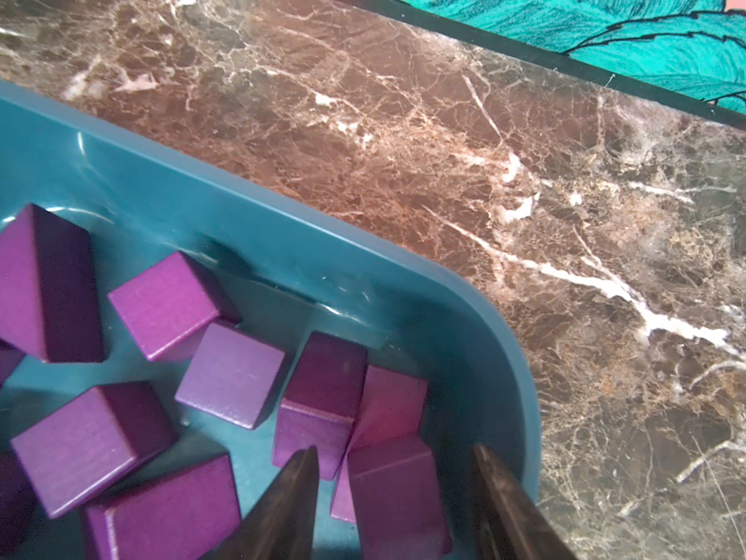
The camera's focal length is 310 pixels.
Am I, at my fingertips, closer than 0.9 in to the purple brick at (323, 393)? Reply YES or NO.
NO.

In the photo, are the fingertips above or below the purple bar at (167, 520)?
Above.

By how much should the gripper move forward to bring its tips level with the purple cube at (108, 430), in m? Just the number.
0.014

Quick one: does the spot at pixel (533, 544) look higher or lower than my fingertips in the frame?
Lower.

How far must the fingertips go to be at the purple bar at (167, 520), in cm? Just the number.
9.0

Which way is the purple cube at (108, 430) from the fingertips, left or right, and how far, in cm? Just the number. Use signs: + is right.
-9.8

